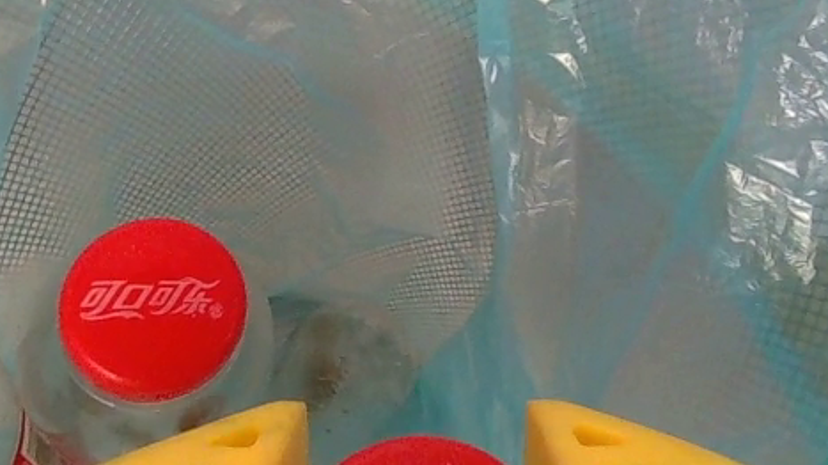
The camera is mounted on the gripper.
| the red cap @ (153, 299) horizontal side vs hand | left |
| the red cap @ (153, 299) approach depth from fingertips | 0.9 inches |
